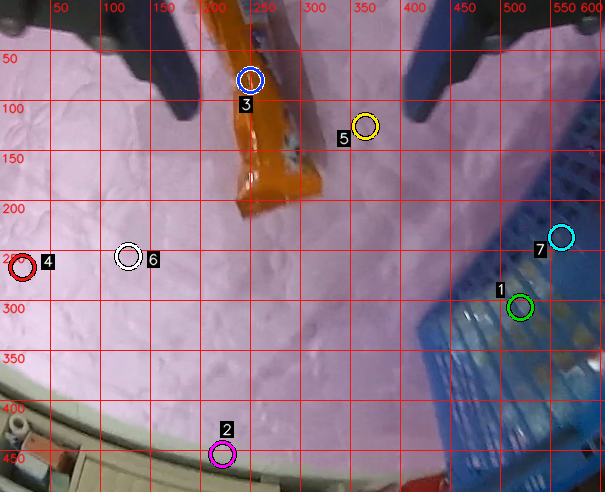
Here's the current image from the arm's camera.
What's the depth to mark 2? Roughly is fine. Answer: That's 1103 mm.
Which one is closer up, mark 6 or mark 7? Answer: Closer: mark 7
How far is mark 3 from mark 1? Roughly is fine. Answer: Estimated: 139 mm.
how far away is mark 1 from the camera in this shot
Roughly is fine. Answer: Roughly 130 mm from the viewpoint.
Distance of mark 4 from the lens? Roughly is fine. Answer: Close to 171 mm.
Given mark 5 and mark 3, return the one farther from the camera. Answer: Mark 5 sits farther back.
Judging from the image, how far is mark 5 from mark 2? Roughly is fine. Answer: Somewhere around 1289 mm.
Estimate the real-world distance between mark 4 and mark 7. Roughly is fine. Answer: It's about 288 mm.
